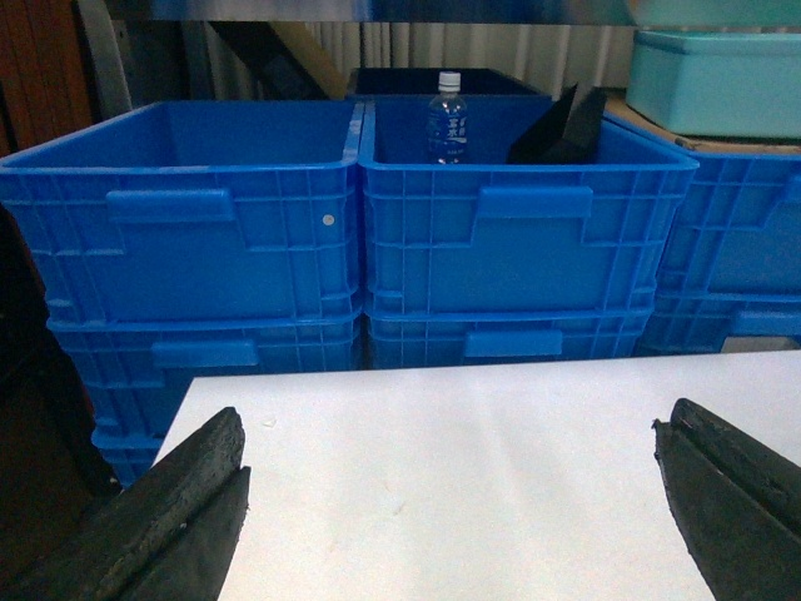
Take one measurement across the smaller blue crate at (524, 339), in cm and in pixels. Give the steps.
Actual size ≈ 29.5 cm
Opposite edges: (369, 342), (638, 337)
Size in pixels = sqrt((638 - 369)^2 + (342 - 337)^2) = 269 px
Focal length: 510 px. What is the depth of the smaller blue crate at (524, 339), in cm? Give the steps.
Depth = focal length * actual size / size in pixels = 510 * 29.5 / 269 = 55.9 cm
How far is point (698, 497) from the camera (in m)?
0.092
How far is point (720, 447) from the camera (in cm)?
8.6
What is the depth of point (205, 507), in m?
0.084
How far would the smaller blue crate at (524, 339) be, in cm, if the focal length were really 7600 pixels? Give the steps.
Depth = focal length * actual size / size in pixels = 7600 * 29.5 / 269 = 833.5 cm
